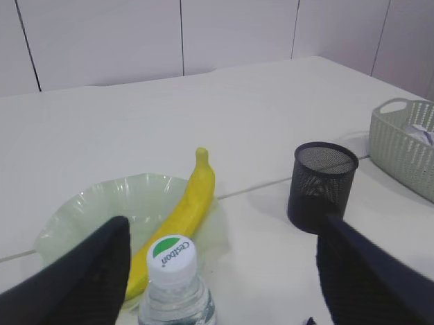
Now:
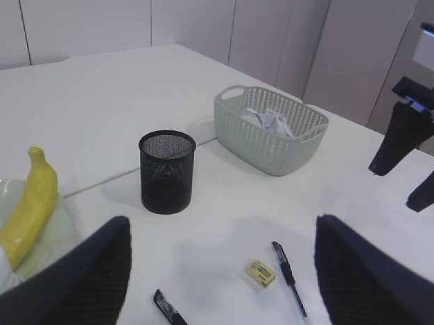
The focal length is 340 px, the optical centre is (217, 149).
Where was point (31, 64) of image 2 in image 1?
[183, 74]
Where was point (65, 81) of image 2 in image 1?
[212, 90]
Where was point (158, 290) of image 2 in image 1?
[311, 319]
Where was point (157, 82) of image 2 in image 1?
[299, 94]
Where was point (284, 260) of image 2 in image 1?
out of view
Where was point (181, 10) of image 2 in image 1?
[326, 21]
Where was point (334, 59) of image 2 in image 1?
out of view
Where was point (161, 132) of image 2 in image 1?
[319, 144]
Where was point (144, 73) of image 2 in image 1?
[285, 84]
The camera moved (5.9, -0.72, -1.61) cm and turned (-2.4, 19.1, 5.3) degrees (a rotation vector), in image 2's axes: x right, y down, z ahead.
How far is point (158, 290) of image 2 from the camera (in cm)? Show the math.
Match in image 1: (311, 319)
Lens distortion: small
Without the rotation = (311, 319) rotated by (2.4, -19.1, -5.3) degrees = (208, 291)
Parallax in x = 208 − 158 = 50 px
Pixels from centre = 208 − 217 = -9 px
Depth = (focal length × move right − pixels from centre × move ahead) / parallax = (340 × 5.9 − (-9) × (-1.61)) / 50 = (2006 − 14.49) / 50 = 1991.51 / 50 = 39.8 cm
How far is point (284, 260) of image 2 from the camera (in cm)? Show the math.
Match in image 1: out of view, so can't triangulate
Depth ≈ 46.3 cm
